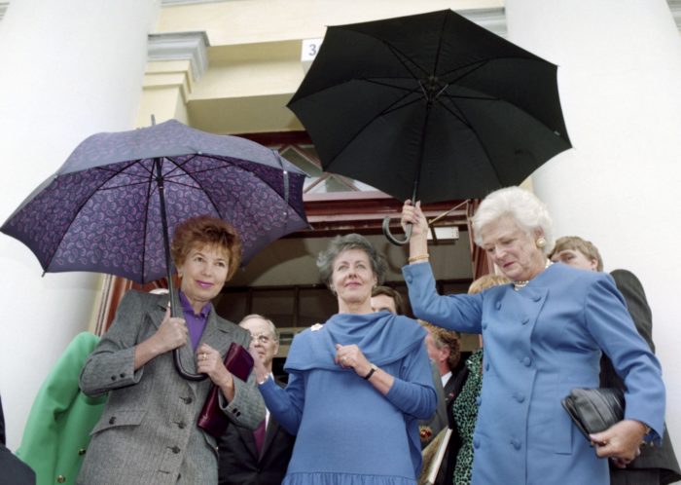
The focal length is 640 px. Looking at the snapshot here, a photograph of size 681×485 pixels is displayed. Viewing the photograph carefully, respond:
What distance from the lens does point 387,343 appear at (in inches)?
88.3

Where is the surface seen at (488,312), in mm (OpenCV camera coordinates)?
(497, 233, 2145)

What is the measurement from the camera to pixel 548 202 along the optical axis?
139 inches

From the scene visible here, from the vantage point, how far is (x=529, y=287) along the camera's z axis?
2.04 meters

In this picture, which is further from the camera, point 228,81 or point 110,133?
point 228,81

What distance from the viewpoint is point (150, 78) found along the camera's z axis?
4.80 meters

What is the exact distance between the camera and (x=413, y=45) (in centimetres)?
237

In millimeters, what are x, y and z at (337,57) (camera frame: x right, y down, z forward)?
(-13, -714, 2477)

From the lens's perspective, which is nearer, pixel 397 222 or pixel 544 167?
pixel 544 167

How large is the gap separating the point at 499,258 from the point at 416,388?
20.0 inches

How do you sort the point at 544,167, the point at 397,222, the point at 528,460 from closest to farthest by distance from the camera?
the point at 528,460 → the point at 544,167 → the point at 397,222

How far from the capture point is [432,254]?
22.0ft

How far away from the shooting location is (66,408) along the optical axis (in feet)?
7.23

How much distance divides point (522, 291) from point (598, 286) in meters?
0.24

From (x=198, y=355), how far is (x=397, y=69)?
1.33 metres

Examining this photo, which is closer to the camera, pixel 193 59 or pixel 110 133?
pixel 110 133

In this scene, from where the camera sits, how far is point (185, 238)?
2133mm

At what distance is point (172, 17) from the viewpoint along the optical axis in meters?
5.36

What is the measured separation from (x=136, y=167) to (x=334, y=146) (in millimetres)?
800

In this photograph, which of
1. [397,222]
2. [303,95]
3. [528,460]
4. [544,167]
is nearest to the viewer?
[528,460]

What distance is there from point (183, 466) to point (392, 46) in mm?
1629

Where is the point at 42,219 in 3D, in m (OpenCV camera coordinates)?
(-1.03, -0.08, 2.21)

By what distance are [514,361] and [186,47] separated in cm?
386
